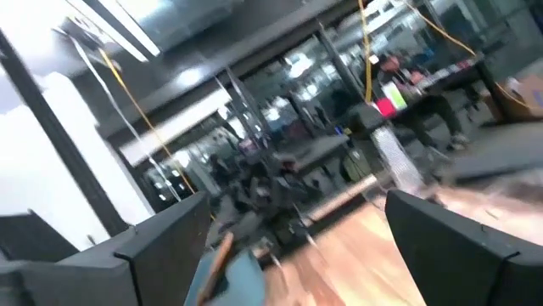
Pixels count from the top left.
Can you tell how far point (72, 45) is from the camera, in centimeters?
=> I'd estimate 306 cm.
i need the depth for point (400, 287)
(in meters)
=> I'd estimate 0.40 m.
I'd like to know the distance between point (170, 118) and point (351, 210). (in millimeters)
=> The distance is about 3283 mm.
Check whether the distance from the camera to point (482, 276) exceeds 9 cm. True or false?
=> false
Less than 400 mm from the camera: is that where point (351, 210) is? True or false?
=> false
